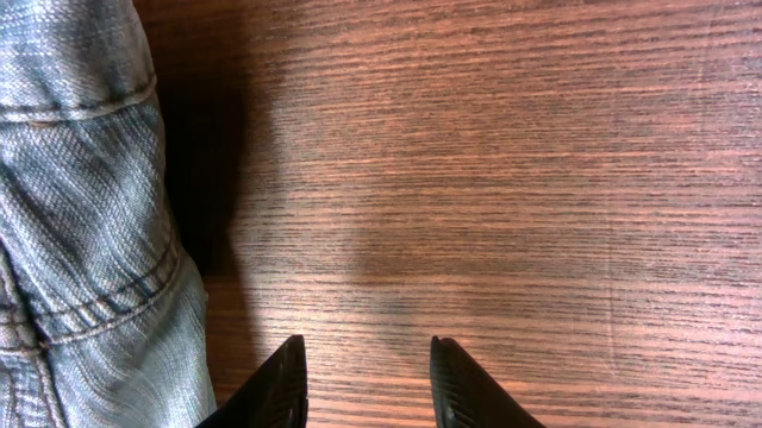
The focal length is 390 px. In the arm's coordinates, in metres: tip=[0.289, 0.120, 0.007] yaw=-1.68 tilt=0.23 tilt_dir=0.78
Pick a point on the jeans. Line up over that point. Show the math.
Jeans: at (104, 296)
Spot straight below the gripper: (389, 312)
Error right in the image: about -0.064 m
Error up in the image: about 0.015 m
Image right, in the arm's axes = (cos(yaw), sin(yaw)) = (cos(-1.68), sin(-1.68)) = (-0.109, -0.994)
Image up, in the arm's axes = (-sin(yaw), cos(yaw)) = (0.994, -0.109)
Move = error right * image right + error up * image up = -0.064 * (-0.109, -0.994) + 0.015 * (0.994, -0.109) = (0.022, 0.062) m
New position = tip + move = (0.289, 0.120) + (0.022, 0.062) = (0.311, 0.182) m
Distance to move = sqrt(0.022^2 + 0.062^2) = 0.066 m
Already lined up (within 0.02 m)? 0.066 >= 0.02, so no
